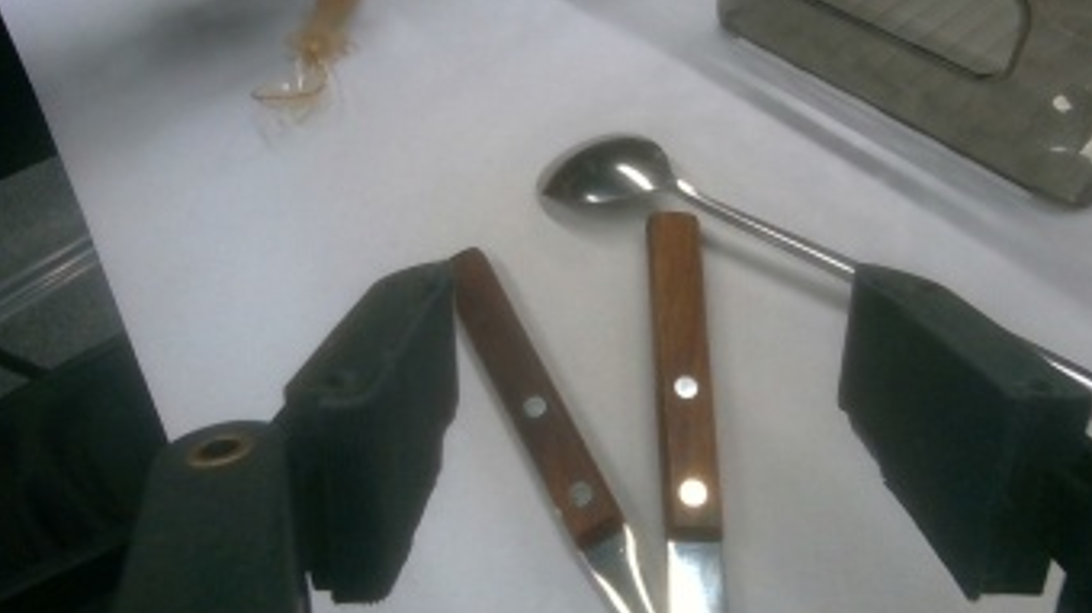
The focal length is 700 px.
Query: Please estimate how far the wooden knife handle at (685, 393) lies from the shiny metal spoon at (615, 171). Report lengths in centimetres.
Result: 8.4 centimetres
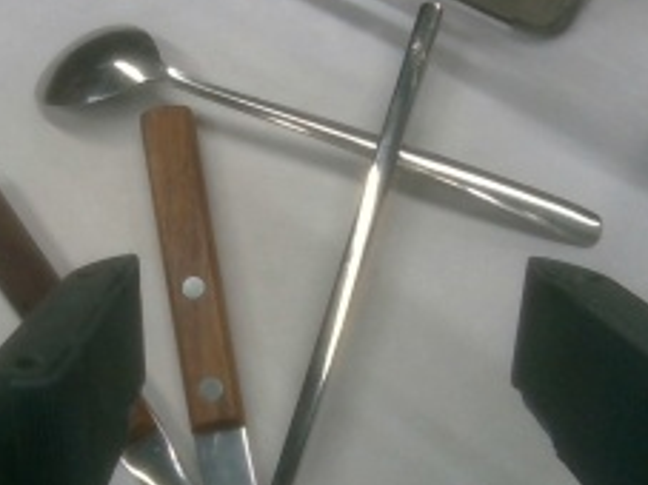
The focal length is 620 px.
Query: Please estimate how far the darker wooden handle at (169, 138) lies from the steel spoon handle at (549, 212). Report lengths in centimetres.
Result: 10.9 centimetres
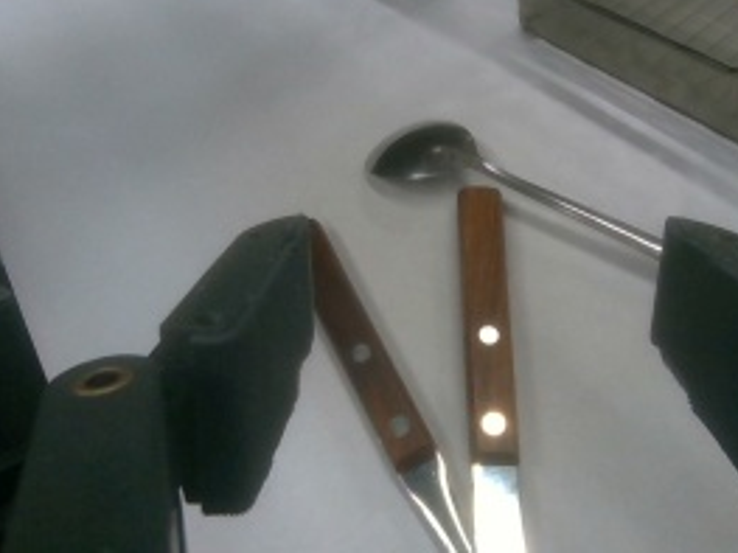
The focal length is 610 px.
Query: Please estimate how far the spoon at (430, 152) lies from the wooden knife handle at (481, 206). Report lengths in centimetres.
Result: 3.6 centimetres
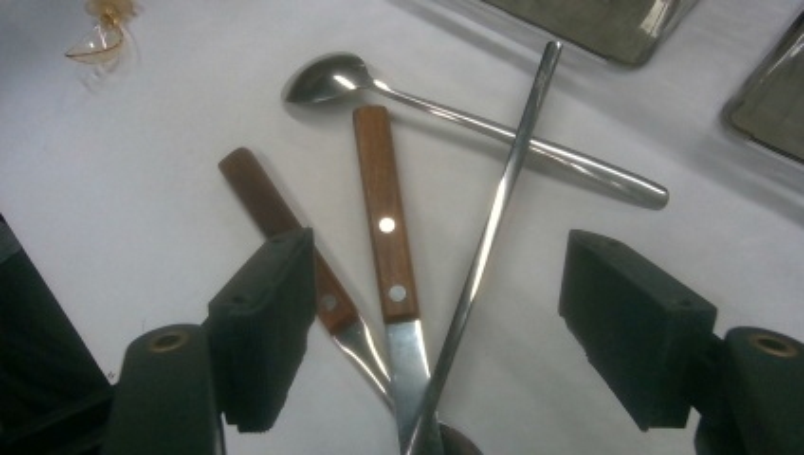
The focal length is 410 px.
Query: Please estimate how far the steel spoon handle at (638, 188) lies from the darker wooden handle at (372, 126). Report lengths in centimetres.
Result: 11.1 centimetres
